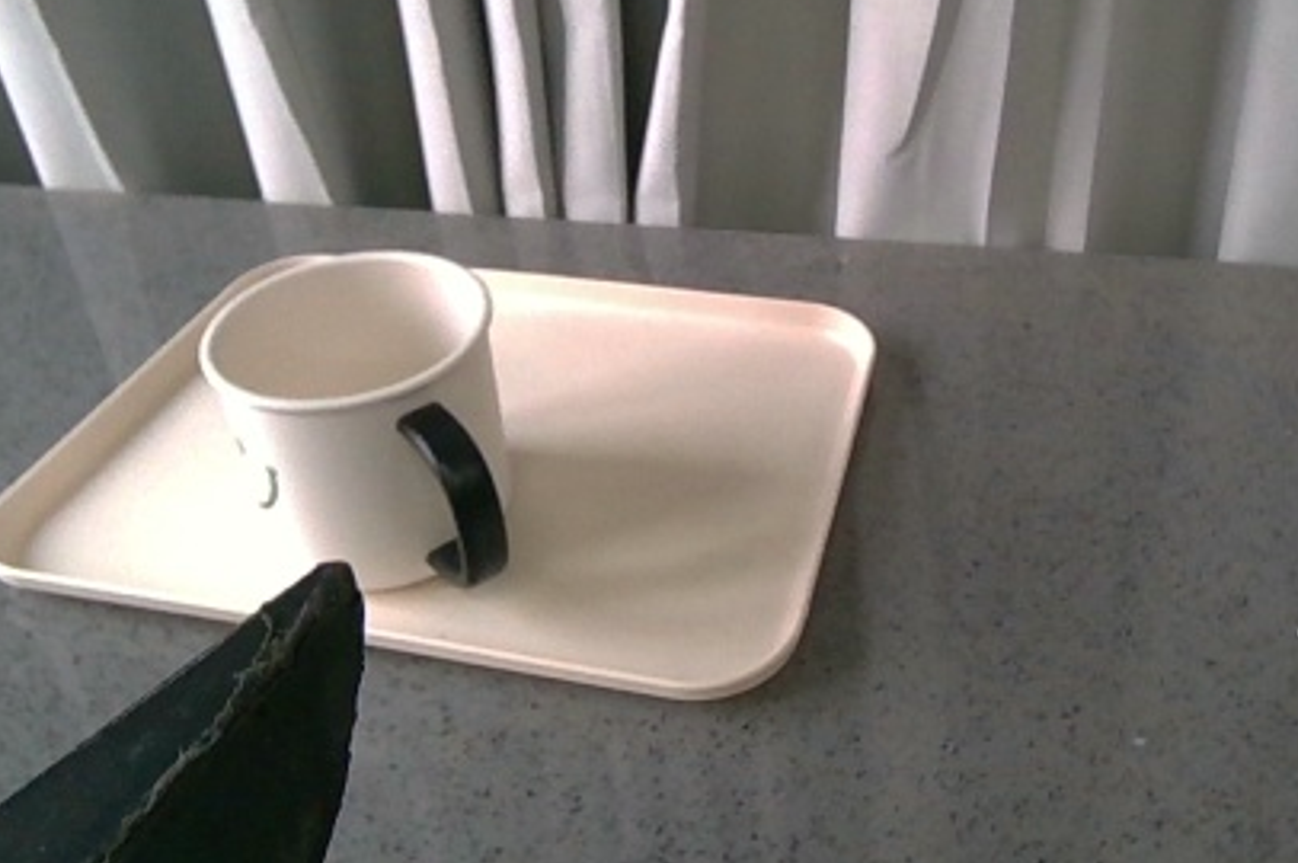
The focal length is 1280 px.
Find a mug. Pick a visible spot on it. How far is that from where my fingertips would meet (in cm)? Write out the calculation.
Where the fingertips would meet: pixel (887, 608), depth ≈ 10.0 cm
Mug: pixel (350, 369), depth ≈ 45.7 cm
Ahead = object depth - fingertip depth = 45.7 - 10.0 = 35.7 cm
Right of the fingertips ≈ -16.5 cm
Down from the fingertips ≈ -0.6 cm
Straight-line distance = √(ahead² + right² + down²) = √(35.7² + (-16.5)² + (-0.6)²) = 39.3 cm
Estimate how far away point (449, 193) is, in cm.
68.2
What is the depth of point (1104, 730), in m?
0.385
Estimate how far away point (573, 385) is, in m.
0.543
